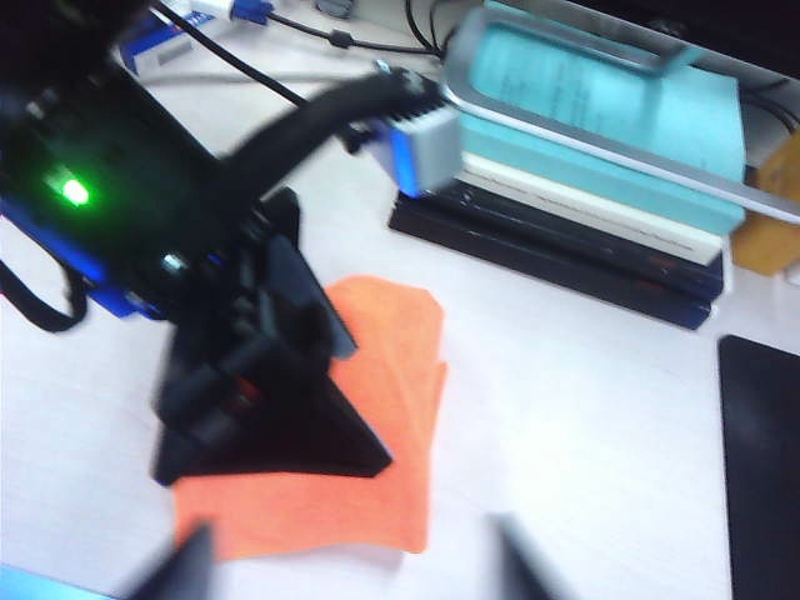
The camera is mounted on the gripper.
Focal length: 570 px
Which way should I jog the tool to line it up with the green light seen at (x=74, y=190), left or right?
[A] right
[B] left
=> [B]
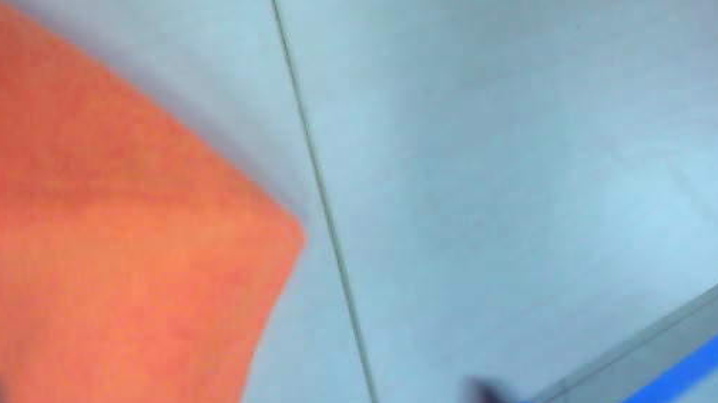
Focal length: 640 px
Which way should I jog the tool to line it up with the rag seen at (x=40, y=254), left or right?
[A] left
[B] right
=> [A]
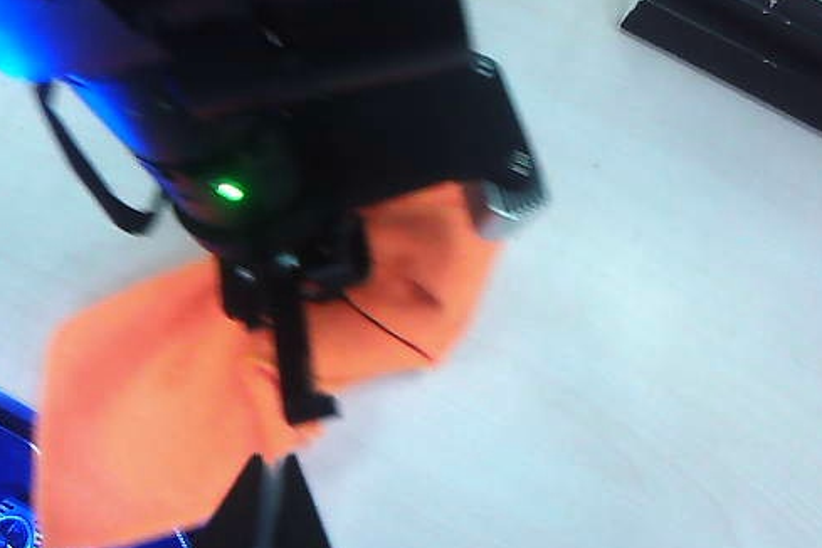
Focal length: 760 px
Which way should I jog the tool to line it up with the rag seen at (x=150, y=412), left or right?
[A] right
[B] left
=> [B]
